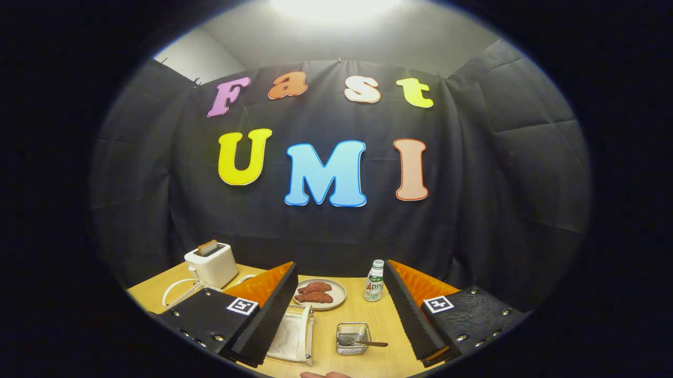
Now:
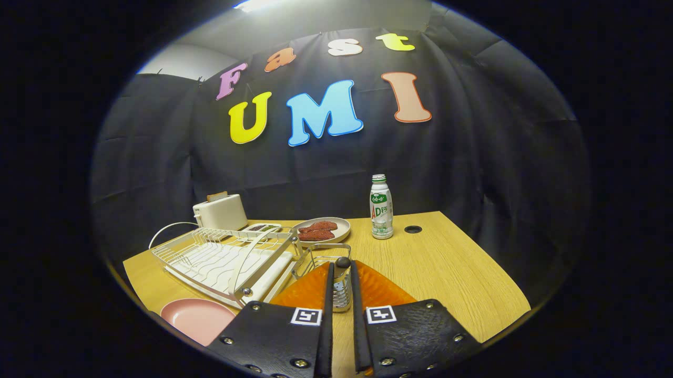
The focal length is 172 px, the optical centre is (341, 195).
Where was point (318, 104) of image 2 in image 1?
[323, 164]
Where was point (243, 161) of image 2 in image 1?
[231, 204]
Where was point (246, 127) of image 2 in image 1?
[238, 166]
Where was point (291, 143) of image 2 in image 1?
[288, 200]
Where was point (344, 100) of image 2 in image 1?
[351, 167]
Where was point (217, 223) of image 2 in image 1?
[214, 277]
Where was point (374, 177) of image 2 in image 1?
[375, 263]
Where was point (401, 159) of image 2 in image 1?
[392, 232]
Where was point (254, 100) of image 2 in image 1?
[251, 134]
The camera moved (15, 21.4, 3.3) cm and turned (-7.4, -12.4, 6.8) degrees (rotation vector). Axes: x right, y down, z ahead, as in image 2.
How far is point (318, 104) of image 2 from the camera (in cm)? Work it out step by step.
Match in image 1: (323, 164)
Lens distortion: too large to triangulate
Depth ≈ 64.0 cm
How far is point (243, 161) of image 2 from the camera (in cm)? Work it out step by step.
Match in image 1: (231, 204)
Lens distortion: too large to triangulate
Depth ≈ 78.8 cm
